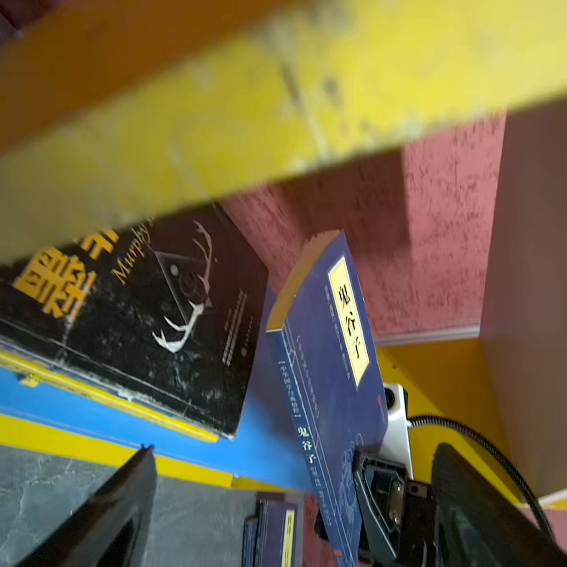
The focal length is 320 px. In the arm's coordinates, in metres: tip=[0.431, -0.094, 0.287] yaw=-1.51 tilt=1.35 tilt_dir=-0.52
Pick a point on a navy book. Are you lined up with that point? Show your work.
Navy book: at (318, 327)
Going straight down, the gripper lands at: (48, 467)
Error right in the picture ≈ 0.074 m
Error up in the picture ≈ 0.068 m
Picture right, in the arm's axes = (cos(yaw), sin(yaw)) = (cos(-1.51), sin(-1.51)) = (0.061, -0.998)
Picture up, in the arm's axes = (-sin(yaw), cos(yaw)) = (0.998, 0.061)
Move = error right × picture right + error up × picture up = 0.074 × (0.061, -0.998) + 0.068 × (0.998, 0.061) = (0.072, -0.070) m
Goal = tip + move = (0.431, -0.094) + (0.072, -0.070) = (0.503, -0.164) m
Length of the move = √(0.072² + (-0.070)²) = 0.100 m
Lined up (within 0.02 m)? 0.100 ≥ 0.02, so no
